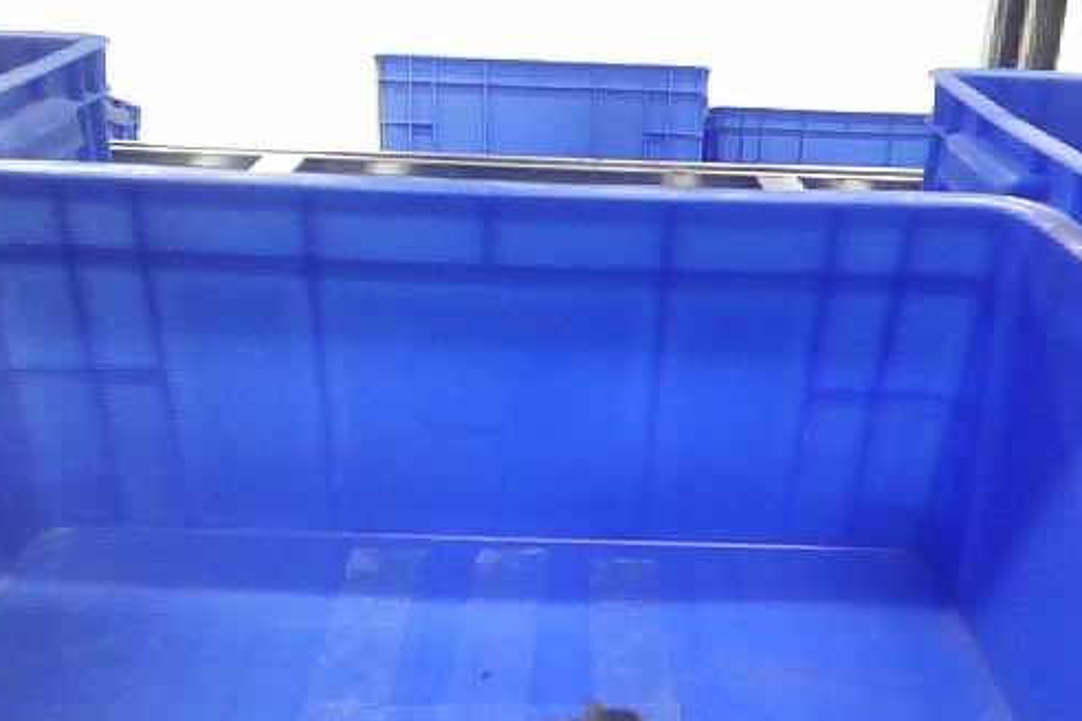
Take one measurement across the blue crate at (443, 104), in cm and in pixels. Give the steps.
Real span ≈ 33.9 cm
Edge pixels: (382, 102), (705, 115)
Span in pixels = √((705 − 382)² + (115 − 102)²) = 323 px
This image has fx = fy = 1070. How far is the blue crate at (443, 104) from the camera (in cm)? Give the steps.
Depth = focal length × real span ÷ span in pixels = 1070 × 33.9 ÷ 323 = 112.3 cm
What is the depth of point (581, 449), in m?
0.441
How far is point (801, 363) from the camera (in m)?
0.423
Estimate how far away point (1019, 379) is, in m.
0.392
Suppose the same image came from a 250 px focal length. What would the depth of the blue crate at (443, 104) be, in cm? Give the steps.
Depth = focal length × real span ÷ span in pixels = 250 × 33.9 ÷ 323 = 26.2 cm
